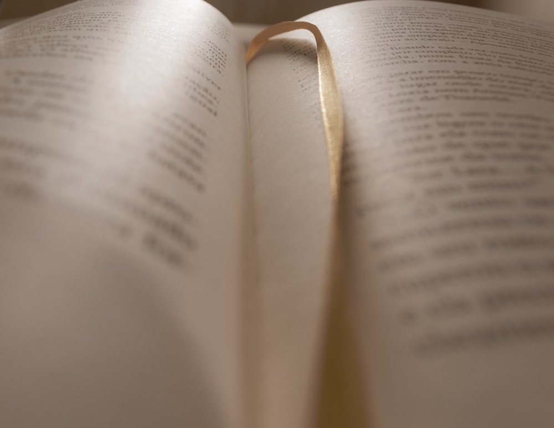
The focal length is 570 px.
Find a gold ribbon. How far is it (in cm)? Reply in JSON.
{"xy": [324, 94], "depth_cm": 15.3}
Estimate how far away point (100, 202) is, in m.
0.114
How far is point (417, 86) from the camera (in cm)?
15.4
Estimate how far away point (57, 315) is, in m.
0.104
